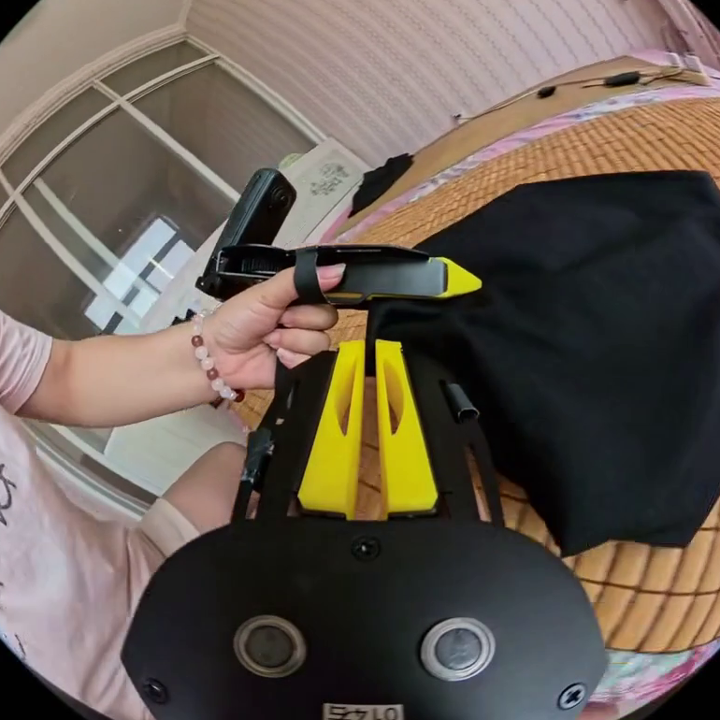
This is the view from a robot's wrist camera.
What's the range from the camera to the spot at (309, 228)? Round it.
Answer:
145 cm
Relative to the camera, is the spot at (298, 227) nearer than the spot at (516, 146)? Reply YES or NO.
Answer:
NO
Give me the depth of the spot at (425, 403). Round it.
Answer:
8 cm
If you measured straight from the spot at (298, 227) to the spot at (516, 146) with a ruler, what would you get? Round it.
Answer:
127 cm
